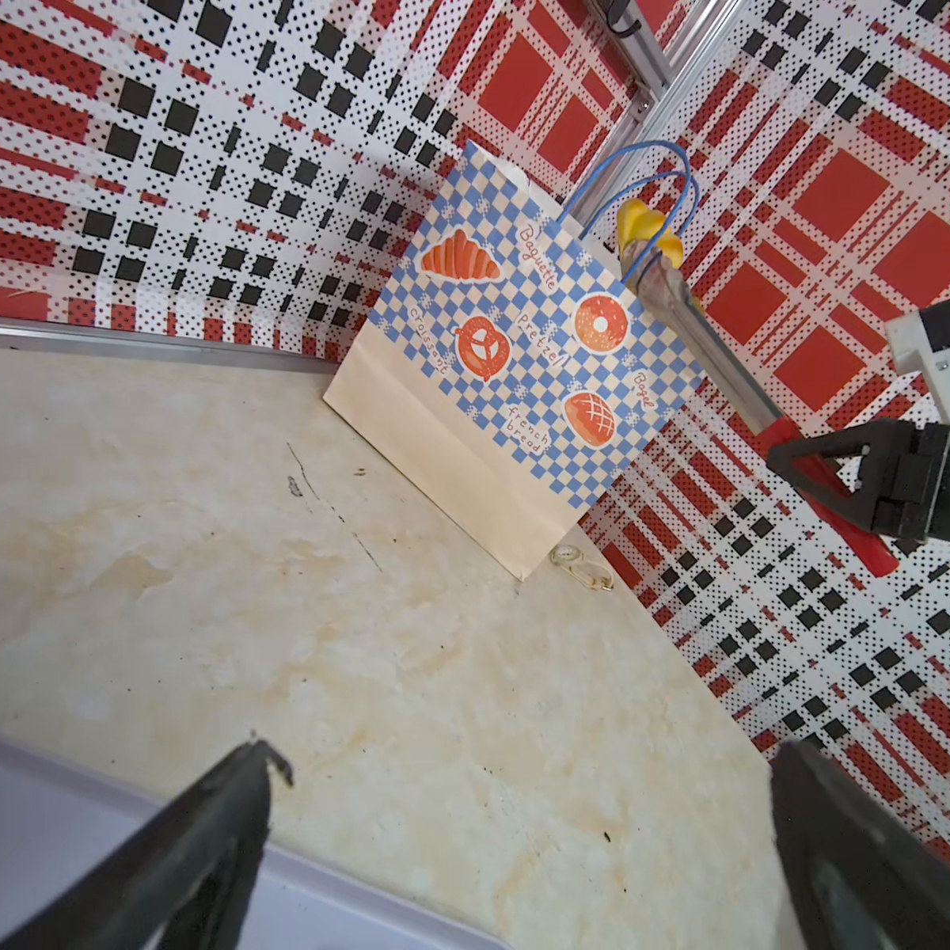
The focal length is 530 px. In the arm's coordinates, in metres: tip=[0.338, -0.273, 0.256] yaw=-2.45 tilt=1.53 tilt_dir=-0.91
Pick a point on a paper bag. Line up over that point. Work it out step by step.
Paper bag: pixel (516, 362)
Where the gripper would land: below the picture
Error right in the picture ≈ 0.039 m
Error up in the picture ≈ 0.395 m
Picture right, in the arm's axes = (cos(yaw), sin(yaw)) = (cos(-2.45), sin(-2.45)) = (-0.770, -0.638)
Picture up, in the arm's axes = (-sin(yaw), cos(yaw)) = (0.638, -0.770)
Move = error right × picture right + error up × picture up = 0.039 × (-0.770, -0.638) + 0.395 × (0.638, -0.770) = (0.222, -0.329) m
Target = tip + move = (0.338, -0.273) + (0.222, -0.329) = (0.560, -0.602) m
Distance to move = √(0.222² + (-0.329)²) = 0.397 m
Already lined up (within 0.02 m)? 0.397 ≥ 0.02, so no
